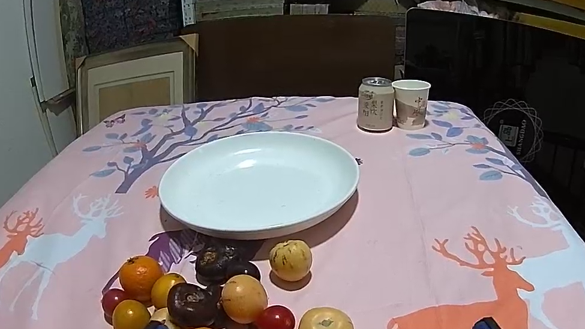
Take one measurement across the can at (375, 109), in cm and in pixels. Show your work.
Physical span ~ 9.8 cm
Edge pixels: (375, 131), (376, 77)
Span in pixels = sqrt((376 - 375)**2 + (131 - 77)**2) = 54 px
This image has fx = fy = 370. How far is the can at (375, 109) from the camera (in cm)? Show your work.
Depth = focal length * physical span / span in pixels = 370 * 9.8 / 54 = 67.1 cm
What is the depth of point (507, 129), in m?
1.396
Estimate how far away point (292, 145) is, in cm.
55.5
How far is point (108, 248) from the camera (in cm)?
38.8
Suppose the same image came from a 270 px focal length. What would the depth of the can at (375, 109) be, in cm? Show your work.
Depth = focal length * physical span / span in pixels = 270 * 9.8 / 54 = 49.0 cm
